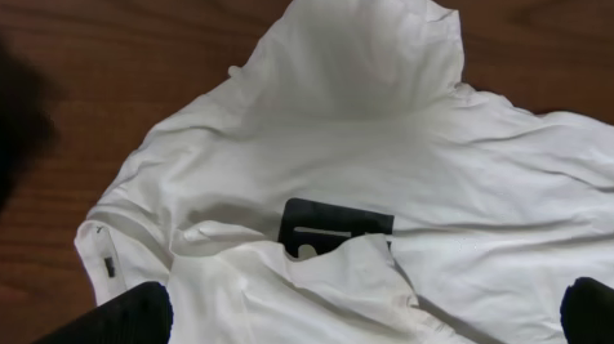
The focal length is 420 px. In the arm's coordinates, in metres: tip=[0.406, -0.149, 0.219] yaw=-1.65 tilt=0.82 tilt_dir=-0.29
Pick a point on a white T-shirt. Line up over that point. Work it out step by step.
White T-shirt: at (535, 200)
Where the gripper would land: (299, 300)
Error right in the image ≈ 0.198 m
Error up in the image ≈ 0.084 m
Image right, in the arm's axes = (cos(yaw), sin(yaw)) = (cos(-1.65), sin(-1.65)) = (-0.079, -0.997)
Image up, in the arm's axes = (-sin(yaw), cos(yaw)) = (0.997, -0.079)
Move = error right × image right + error up × image up = 0.198 × (-0.079, -0.997) + 0.084 × (0.997, -0.079) = (0.068, -0.204) m
Goal = tip + move = (0.406, -0.149) + (0.068, -0.204) = (0.474, -0.353) m
Length of the move = √(0.068² + (-0.204)²) = 0.215 m
Already lined up (within 0.02 m)? 0.215 ≥ 0.02, so no
